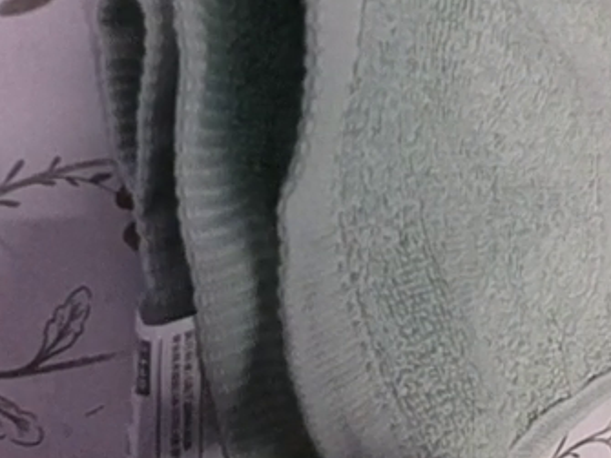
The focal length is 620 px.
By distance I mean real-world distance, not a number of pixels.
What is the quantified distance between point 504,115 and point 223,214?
0.069m

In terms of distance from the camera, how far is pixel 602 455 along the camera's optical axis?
0.178 metres

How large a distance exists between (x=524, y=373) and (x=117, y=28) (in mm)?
107

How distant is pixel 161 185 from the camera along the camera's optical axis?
0.304 feet

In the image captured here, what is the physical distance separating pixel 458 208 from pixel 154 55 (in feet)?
0.200

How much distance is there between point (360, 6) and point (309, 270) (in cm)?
3.8

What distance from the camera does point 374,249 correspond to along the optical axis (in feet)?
0.312

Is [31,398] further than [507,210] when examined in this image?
No

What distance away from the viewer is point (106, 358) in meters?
0.097

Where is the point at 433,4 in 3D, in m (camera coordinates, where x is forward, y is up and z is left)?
(0.103, 0.040, -0.022)

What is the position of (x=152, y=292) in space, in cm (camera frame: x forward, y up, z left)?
(9.7, -1.0, 2.4)

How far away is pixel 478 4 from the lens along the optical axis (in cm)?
11.4

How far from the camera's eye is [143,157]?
0.303 ft

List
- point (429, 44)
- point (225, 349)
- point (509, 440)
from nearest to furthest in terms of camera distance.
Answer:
point (225, 349), point (429, 44), point (509, 440)

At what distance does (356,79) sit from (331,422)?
1.96 inches

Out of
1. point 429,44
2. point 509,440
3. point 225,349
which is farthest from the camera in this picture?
point 509,440

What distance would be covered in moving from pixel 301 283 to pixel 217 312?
0.012m

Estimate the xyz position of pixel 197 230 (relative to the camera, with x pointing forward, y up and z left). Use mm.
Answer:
(80, 0, 14)

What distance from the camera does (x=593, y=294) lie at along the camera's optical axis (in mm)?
149

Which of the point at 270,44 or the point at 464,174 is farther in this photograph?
the point at 464,174

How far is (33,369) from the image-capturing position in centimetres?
9.0

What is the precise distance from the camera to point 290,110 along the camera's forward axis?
0.287ft
